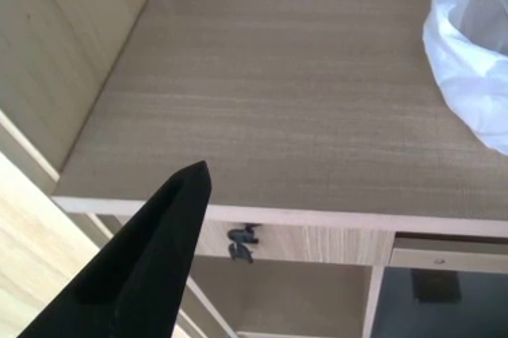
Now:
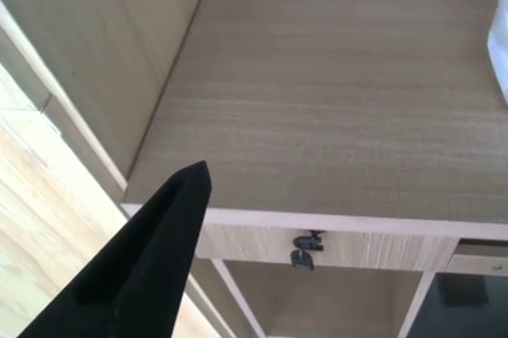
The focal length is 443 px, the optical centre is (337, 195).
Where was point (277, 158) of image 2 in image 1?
[211, 151]
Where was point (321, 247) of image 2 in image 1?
[256, 241]
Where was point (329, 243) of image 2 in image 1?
[267, 237]
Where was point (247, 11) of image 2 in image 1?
[196, 6]
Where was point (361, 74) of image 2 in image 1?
[303, 68]
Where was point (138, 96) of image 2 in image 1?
[72, 90]
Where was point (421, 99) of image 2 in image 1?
[361, 93]
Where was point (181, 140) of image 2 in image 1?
[117, 134]
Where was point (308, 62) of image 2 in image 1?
[251, 56]
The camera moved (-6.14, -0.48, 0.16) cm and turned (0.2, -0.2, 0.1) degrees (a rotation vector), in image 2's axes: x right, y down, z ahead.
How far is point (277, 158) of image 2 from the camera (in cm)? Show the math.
Same point in image 1: (211, 151)
Lens distortion: small
With the camera's turn undone = (211, 151) rotated by (-0.2, 0.2, -0.1) degrees = (213, 153)
Parallax in x = 213 − 277 = -64 px
Pixels from centre = 213 − 337 = -124 px
Depth = (focal length × move right − pixels from centre × move ahead) ÷ parallax = (443 × (-6.14) − (-124) × 0.16) ÷ (-64) = (-2720.02 − (-19.84)) ÷ (-64) = -2700.18 ÷ (-64) = 42.2 cm
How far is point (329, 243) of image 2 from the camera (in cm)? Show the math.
Same point in image 1: (267, 237)
Lens distortion: small
With the camera's turn undone = (267, 237) rotated by (-0.2, 0.2, -0.1) degrees = (269, 239)
Parallax in x = 269 − 329 = -60 px
Pixels from centre = 269 − 337 = -68 px
Depth = (focal length × move right − pixels from centre × move ahead) ÷ parallax = (443 × (-6.14) − (-68) × 0.16) ÷ (-60) = (-2720.02 − (-10.88)) ÷ (-60) = -2709.14 ÷ (-60) = 45.2 cm
